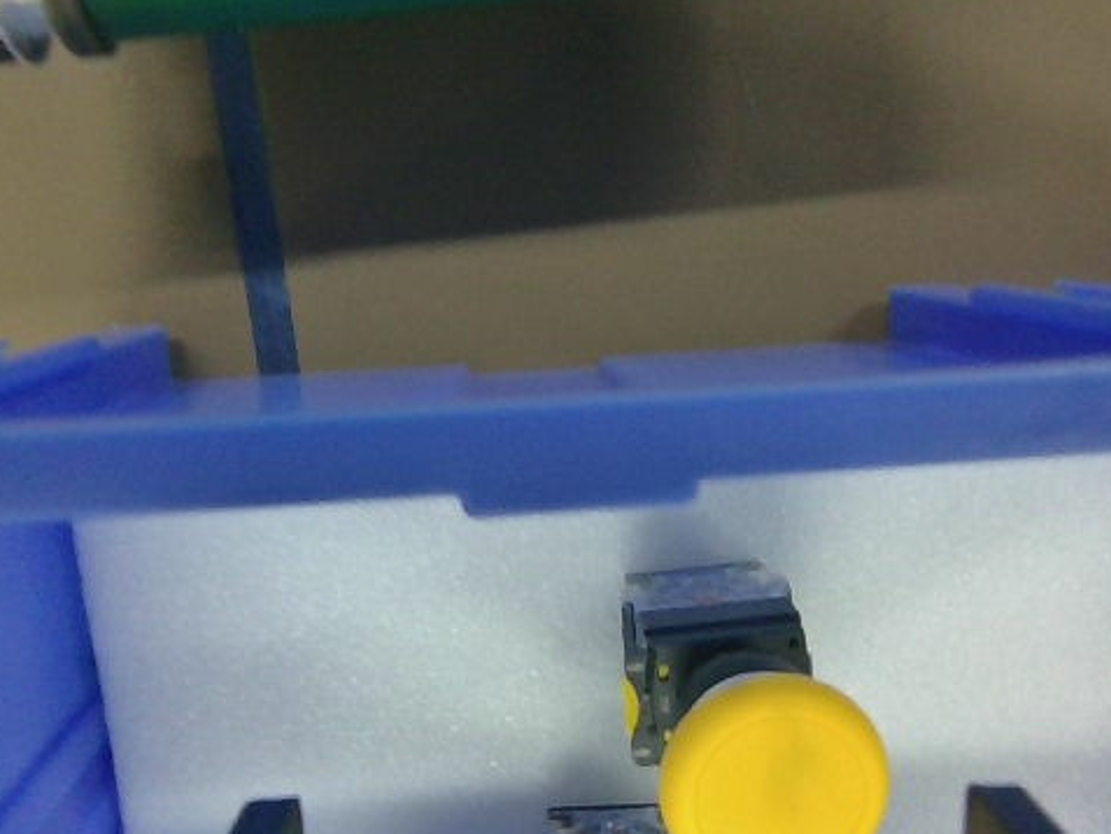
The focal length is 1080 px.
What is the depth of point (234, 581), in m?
0.252
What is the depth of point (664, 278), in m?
0.269
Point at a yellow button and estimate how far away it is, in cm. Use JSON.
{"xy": [772, 762], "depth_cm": 18.6}
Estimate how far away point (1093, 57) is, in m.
0.265
